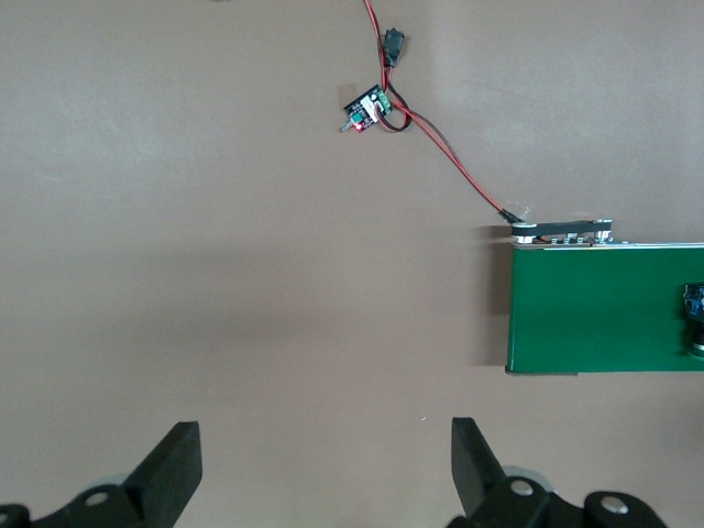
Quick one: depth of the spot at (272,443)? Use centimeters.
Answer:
Maybe 61.5 cm.
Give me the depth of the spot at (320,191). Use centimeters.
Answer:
Roughly 53.6 cm.
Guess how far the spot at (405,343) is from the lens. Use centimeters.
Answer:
Roughly 57.4 cm.
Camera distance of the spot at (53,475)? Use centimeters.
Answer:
Around 64.3 cm.
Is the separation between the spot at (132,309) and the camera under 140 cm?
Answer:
yes
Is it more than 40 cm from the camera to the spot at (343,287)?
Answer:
yes
